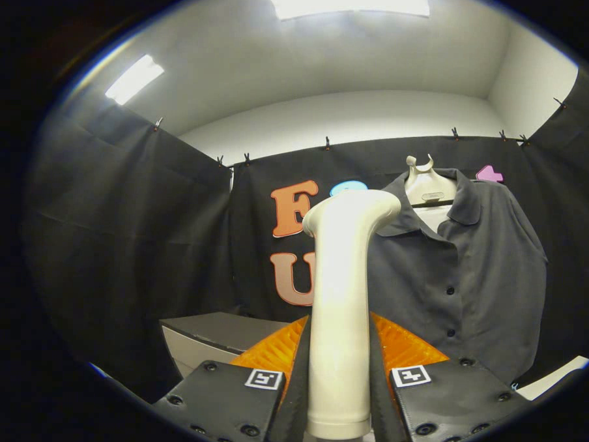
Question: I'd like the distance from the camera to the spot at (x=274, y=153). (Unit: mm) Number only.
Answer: 1455

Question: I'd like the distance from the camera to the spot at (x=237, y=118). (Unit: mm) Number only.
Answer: 2370

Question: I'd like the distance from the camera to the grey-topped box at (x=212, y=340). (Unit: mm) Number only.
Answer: 453

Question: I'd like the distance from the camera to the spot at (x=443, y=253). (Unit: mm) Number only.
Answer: 309

